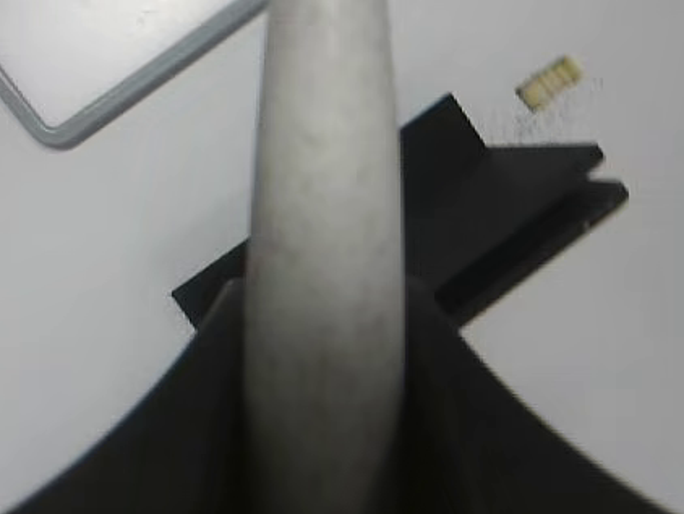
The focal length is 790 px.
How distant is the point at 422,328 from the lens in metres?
0.10

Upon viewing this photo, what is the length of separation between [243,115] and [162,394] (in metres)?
0.28

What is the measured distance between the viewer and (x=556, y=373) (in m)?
0.40

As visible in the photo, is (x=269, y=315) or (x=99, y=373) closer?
(x=269, y=315)

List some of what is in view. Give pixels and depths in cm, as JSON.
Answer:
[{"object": "handle", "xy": [326, 143], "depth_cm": 9.1}]

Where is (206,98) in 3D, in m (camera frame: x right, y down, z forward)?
(-0.062, -0.072, 0.357)

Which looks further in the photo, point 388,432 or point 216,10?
point 216,10

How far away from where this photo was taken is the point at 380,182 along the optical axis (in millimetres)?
94

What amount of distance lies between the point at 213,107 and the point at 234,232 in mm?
58

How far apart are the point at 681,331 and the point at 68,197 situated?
0.30 metres

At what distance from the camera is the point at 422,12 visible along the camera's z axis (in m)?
0.36

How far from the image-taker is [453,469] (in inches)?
2.92

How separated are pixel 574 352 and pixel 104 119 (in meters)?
0.25

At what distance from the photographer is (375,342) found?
0.298ft

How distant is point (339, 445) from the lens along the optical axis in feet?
0.29

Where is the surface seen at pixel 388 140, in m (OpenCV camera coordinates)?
(0.006, -0.014, 0.096)

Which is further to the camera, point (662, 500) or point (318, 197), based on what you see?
point (662, 500)

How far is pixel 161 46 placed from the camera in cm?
34.7
